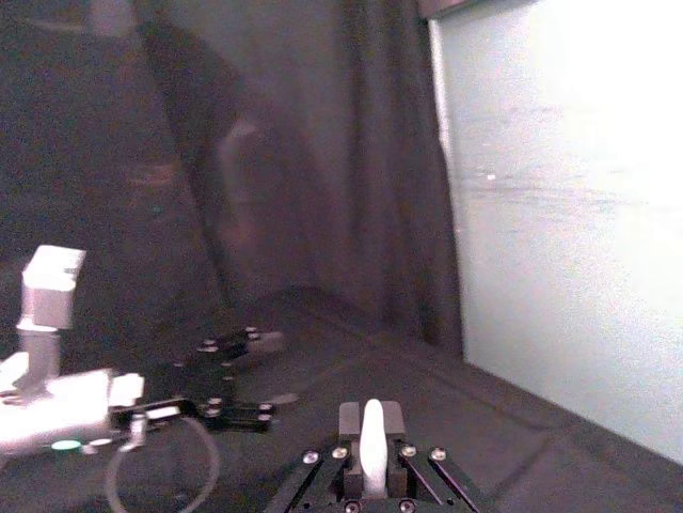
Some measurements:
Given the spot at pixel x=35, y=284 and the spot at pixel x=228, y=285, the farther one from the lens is the spot at pixel x=228, y=285.
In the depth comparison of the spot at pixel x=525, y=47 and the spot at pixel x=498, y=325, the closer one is the spot at pixel x=525, y=47.
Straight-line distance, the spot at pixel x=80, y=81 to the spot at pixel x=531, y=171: 75 cm.
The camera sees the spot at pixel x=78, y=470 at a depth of 46 cm.
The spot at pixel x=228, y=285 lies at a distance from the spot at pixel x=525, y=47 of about 67 cm.
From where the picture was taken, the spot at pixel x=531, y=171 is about 71 cm away.
